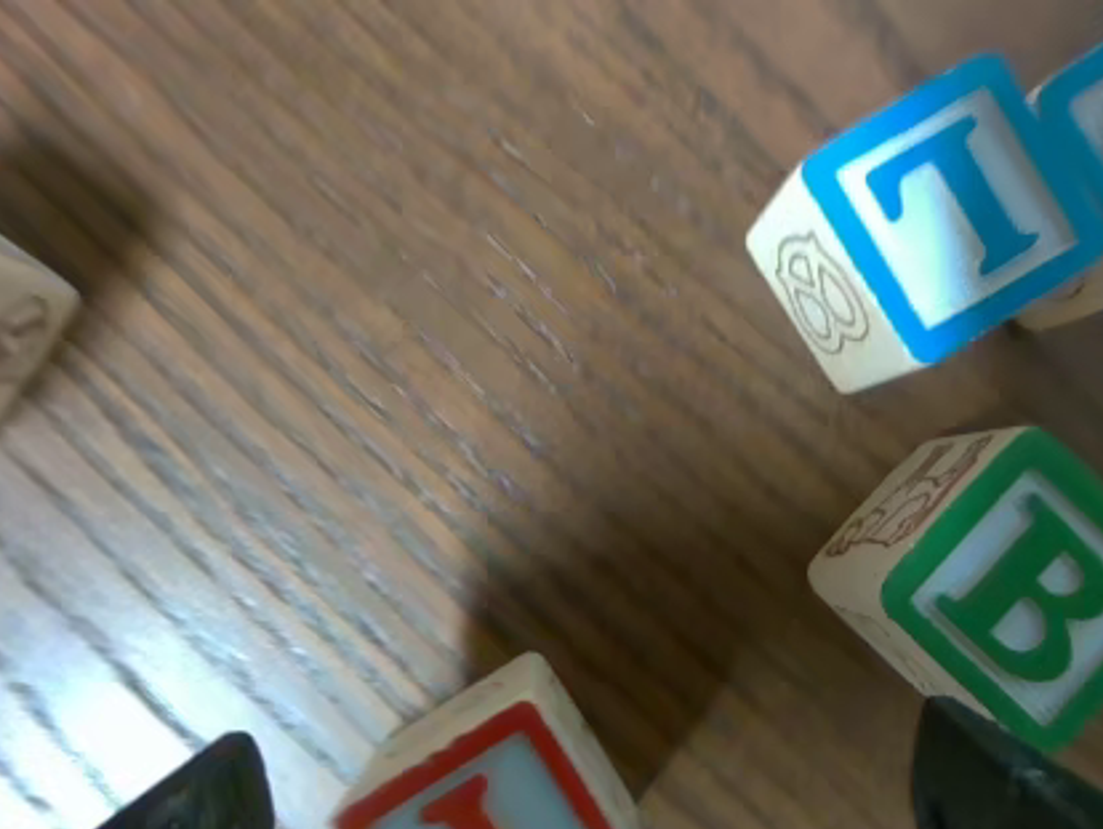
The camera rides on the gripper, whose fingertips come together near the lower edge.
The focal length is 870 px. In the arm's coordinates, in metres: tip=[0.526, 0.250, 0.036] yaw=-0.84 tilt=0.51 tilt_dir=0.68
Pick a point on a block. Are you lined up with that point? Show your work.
Block: at (1008, 585)
Spot straight below the gripper: (561, 771)
Error right in the picture ≈ 0.055 m
Error up in the picture ≈ 0.022 m
Picture right, in the arm's axes = (cos(yaw), sin(yaw)) = (cos(-0.84), sin(-0.84)) = (0.667, -0.745)
Picture up, in the arm's axes = (-sin(yaw), cos(yaw)) = (0.745, 0.667)
Move = error right × picture right + error up × picture up = 0.055 × (0.667, -0.745) + 0.022 × (0.745, 0.667) = (0.053, -0.026) m
Goal = tip + move = (0.526, 0.250) + (0.053, -0.026) = (0.579, 0.224) m
Length of the move = √(0.053² + (-0.026)²) = 0.059 m
Lined up (within 0.02 m)? 0.059 ≥ 0.02, so no
